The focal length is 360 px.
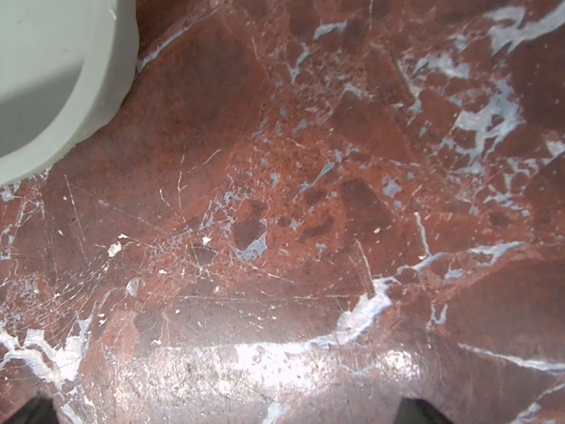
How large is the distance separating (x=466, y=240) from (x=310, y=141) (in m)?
0.083

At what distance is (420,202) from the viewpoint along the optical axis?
0.179 m

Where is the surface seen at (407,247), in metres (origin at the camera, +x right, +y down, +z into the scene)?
(0.057, 0.016, 0.182)

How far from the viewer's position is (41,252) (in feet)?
0.611

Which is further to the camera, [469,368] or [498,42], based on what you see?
[469,368]

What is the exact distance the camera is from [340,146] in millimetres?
176

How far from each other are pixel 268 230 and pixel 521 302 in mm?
120

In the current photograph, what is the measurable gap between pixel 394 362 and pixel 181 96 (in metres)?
0.163

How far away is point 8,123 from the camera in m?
0.173

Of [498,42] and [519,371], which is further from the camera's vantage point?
[519,371]

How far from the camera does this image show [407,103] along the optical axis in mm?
172

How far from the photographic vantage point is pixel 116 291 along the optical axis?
0.619ft

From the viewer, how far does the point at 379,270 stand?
0.184 metres

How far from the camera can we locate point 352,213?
0.180 meters

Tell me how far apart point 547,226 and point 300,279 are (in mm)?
110

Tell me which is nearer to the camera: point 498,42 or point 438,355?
point 498,42

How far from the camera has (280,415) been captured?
196mm

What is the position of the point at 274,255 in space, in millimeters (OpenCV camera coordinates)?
(-6, 20, 184)

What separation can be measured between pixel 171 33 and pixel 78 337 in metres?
0.165

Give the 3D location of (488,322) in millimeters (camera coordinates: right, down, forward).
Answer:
(94, 48, 186)

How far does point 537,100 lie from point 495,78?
1.9cm
